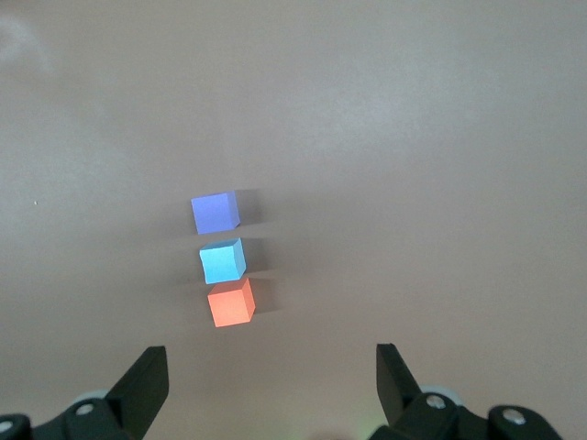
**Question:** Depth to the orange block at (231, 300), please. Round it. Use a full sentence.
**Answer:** Looking through the camera, the orange block at (231, 300) is about 61 cm away.

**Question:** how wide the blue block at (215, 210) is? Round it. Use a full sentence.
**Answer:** In reality, the blue block at (215, 210) is 7 cm wide.

